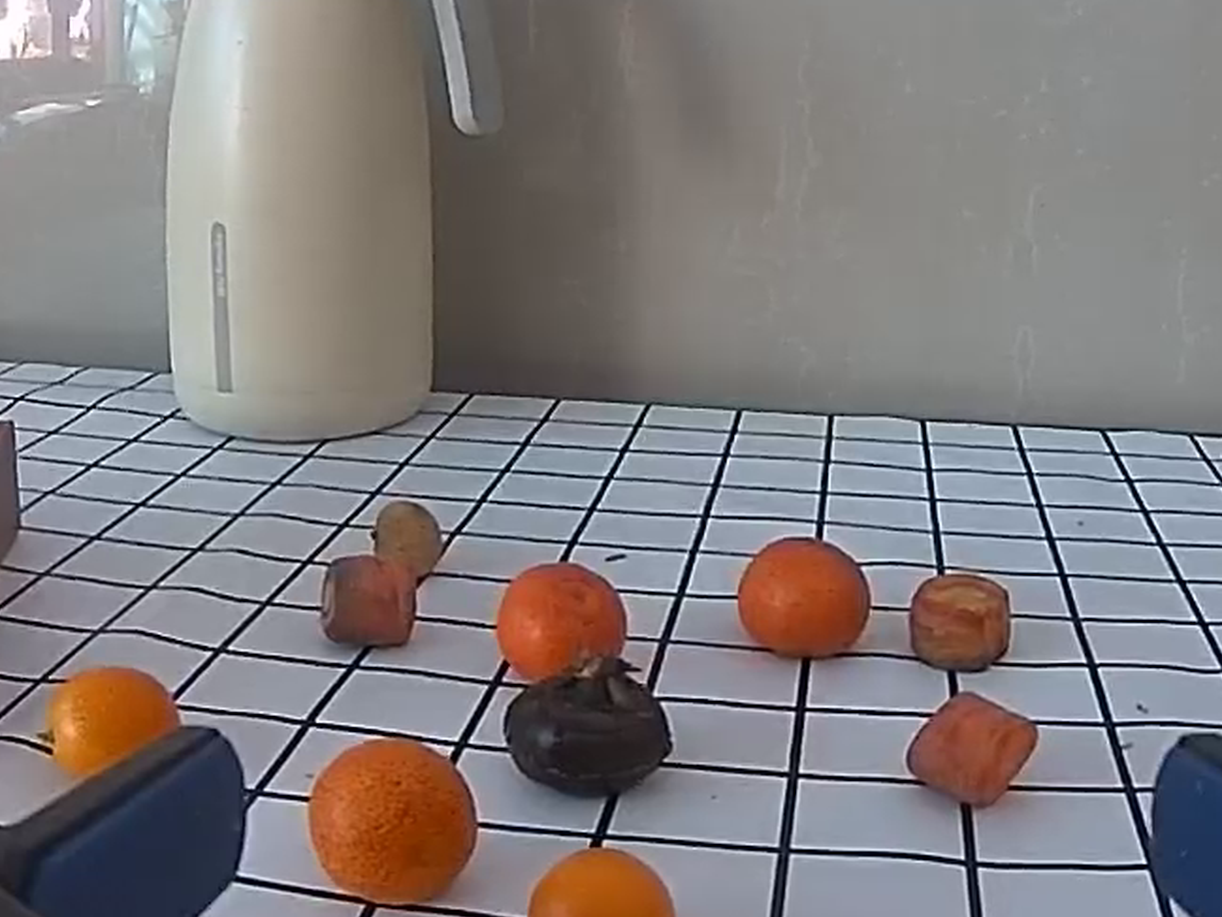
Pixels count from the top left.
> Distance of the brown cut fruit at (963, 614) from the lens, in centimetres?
45.7 cm
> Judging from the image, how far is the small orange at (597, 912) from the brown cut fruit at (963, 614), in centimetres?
20.4 cm
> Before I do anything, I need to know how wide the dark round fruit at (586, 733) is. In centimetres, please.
4.2 cm
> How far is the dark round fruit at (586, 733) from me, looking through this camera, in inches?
14.6 in
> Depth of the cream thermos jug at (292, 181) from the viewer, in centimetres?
63.6 cm
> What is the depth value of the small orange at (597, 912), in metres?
0.289 m
